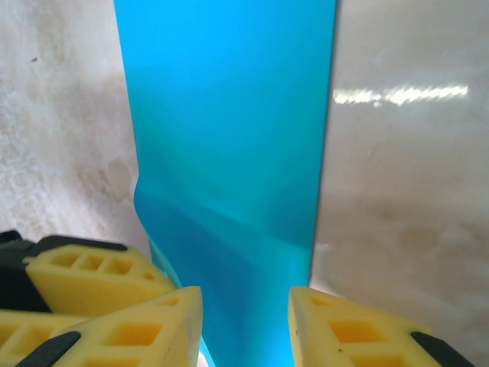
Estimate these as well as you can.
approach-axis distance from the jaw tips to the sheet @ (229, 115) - 3.4 cm.
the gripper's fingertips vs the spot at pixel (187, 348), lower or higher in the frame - Higher.
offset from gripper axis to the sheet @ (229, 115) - Left: 0.6 cm, then up: 5.0 cm.
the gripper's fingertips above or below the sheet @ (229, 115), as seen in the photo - Below.
